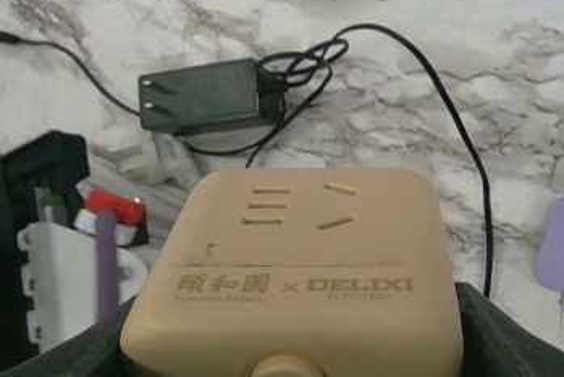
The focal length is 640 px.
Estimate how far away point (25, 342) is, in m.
0.266
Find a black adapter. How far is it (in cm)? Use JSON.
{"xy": [215, 96], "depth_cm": 35.4}
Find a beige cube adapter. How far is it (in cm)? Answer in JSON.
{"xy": [291, 338], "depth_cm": 9.8}
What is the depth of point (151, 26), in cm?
41.4
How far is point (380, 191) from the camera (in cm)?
13.4
